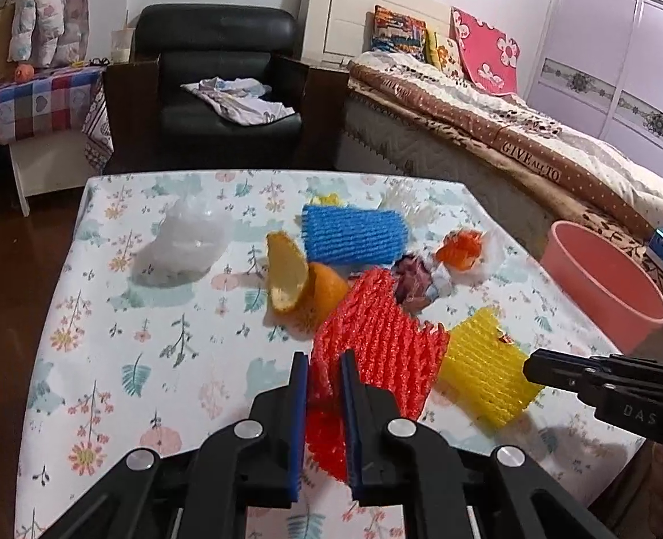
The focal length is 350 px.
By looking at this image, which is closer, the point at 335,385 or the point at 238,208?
the point at 335,385

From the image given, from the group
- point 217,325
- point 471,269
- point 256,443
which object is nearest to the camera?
point 256,443

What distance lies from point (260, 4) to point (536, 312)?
1.947 meters

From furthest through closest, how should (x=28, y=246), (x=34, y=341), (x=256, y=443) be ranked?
(x=28, y=246)
(x=34, y=341)
(x=256, y=443)

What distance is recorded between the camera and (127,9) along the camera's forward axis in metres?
1.153

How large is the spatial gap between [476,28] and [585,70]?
1.175 m

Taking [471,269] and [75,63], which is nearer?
[471,269]

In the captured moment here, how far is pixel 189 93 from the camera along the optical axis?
3.965 feet

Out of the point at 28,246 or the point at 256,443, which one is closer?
the point at 256,443

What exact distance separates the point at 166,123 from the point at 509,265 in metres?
1.123

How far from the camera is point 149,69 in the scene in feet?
2.957

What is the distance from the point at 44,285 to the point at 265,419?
3.621 feet

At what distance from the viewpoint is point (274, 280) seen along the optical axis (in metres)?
0.273

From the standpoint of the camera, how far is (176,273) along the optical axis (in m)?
0.265

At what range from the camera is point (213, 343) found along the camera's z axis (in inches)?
8.66

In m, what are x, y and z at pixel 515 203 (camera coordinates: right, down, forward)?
(0.457, -0.163, 0.781)

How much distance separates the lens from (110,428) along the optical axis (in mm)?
153

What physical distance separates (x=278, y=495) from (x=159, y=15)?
1847mm

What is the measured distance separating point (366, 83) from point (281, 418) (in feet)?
4.918

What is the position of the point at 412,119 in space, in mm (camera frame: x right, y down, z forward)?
(258, -478, 1036)

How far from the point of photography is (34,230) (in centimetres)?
95.5

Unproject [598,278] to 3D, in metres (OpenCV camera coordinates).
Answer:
(0.448, 0.013, 0.467)

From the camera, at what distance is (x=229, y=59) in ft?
4.554
